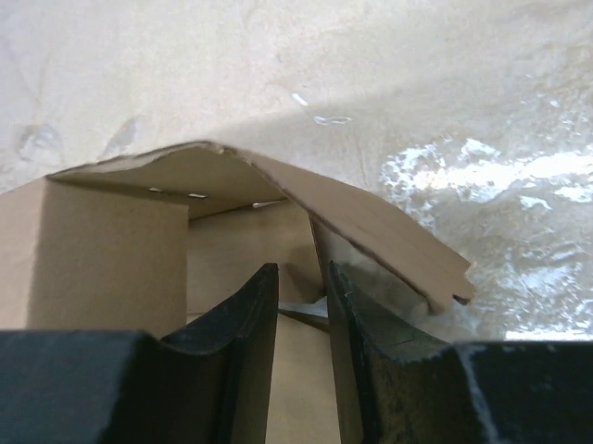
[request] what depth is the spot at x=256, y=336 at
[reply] 85 millimetres
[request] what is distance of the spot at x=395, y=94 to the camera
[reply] 148 millimetres
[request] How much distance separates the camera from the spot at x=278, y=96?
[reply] 171 millimetres
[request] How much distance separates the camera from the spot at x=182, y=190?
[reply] 124 millimetres
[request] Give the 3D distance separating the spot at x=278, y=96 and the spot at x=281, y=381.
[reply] 136 millimetres
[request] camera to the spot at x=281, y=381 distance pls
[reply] 174 millimetres
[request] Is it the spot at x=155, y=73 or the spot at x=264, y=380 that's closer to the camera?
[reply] the spot at x=264, y=380
